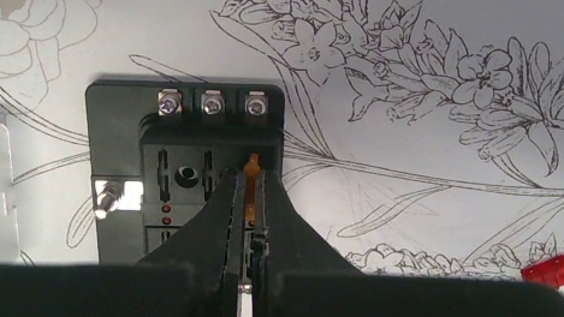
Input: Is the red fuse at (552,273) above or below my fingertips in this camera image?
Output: Below.
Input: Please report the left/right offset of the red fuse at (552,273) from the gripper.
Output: 126 millimeters to the right.
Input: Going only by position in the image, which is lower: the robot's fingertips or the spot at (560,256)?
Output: The spot at (560,256).
